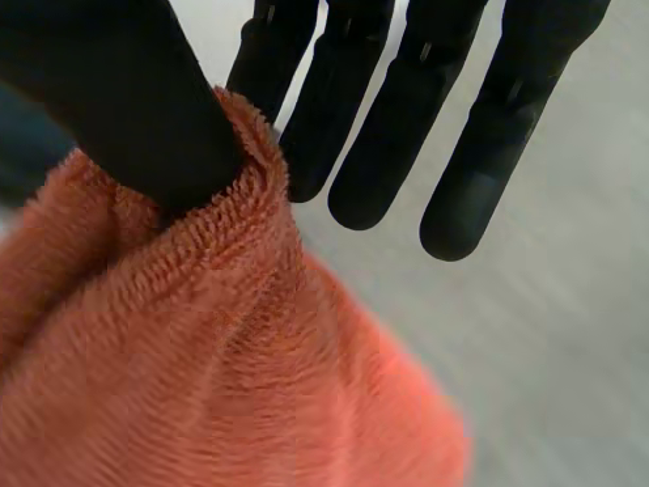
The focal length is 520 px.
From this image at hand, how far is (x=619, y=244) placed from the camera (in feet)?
1.974

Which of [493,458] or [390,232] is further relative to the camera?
[390,232]

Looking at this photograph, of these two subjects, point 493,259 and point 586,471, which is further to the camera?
point 493,259

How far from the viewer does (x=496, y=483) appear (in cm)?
56.5

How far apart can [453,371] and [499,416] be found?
7.1cm

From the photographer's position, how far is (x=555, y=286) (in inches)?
24.19

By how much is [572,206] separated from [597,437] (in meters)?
0.264

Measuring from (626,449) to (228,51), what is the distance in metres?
0.712

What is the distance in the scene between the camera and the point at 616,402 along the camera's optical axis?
54.7 centimetres

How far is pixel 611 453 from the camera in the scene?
53.2 cm

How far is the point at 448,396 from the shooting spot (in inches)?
24.49

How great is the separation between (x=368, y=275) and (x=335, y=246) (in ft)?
0.239

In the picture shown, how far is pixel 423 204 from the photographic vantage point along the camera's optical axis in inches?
28.73

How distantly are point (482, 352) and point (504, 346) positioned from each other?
0.026 meters

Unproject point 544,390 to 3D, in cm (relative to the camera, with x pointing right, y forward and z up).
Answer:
(24.1, 57.9, -16.2)

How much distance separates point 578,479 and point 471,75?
54.5cm

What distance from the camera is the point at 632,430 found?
0.532 meters

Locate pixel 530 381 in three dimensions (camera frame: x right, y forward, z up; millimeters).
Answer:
(229, 589, -154)

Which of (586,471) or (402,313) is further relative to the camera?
(402,313)

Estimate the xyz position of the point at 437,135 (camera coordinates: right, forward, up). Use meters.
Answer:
(0.163, 0.761, 0.157)

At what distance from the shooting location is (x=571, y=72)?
27.76 inches
